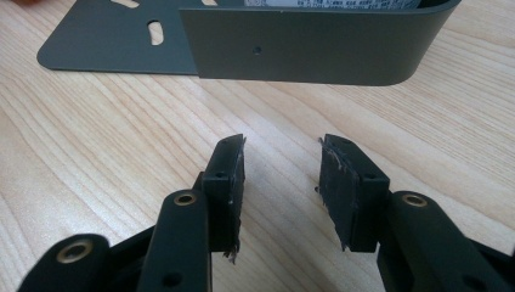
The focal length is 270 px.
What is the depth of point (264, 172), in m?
0.12
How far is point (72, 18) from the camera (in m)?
0.17
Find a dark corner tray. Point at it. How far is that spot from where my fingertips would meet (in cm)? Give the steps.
Where the fingertips would meet: pixel (277, 161), depth ≈ 11.2 cm
Dark corner tray: pixel (231, 40), depth ≈ 12.1 cm
Ahead = object depth - fingertip depth = 12.1 - 11.2 = 0.9 cm
Right of the fingertips ≈ -2.1 cm
Down from the fingertips ≈ -5.5 cm
Total distance = √(ahead² + right² + down²) = √(0.9² + (-2.1)² + (-5.5)²) = 6.0 cm
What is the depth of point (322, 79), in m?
0.14
